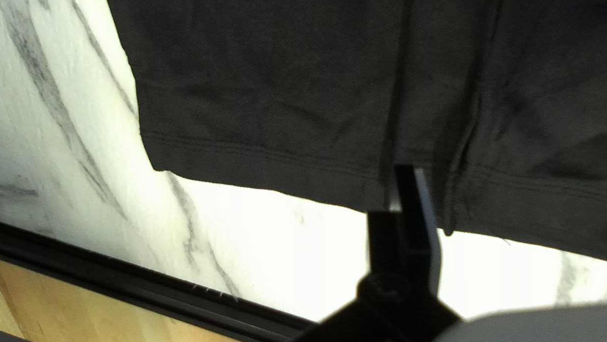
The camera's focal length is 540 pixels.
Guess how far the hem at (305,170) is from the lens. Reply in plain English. The hem at (305,170) is at a depth of 23.8 cm.
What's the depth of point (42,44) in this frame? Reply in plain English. The distance from the camera to point (42,44) is 25.9 cm.
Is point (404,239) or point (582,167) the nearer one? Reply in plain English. Of point (404,239) and point (582,167), the lower depth value goes to point (404,239).
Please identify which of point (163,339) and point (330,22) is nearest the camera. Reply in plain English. Of the two, point (163,339) and point (330,22), the one nearest the camera is point (330,22).
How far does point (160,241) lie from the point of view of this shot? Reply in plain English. From where the picture was taken, point (160,241) is about 31.4 cm away.
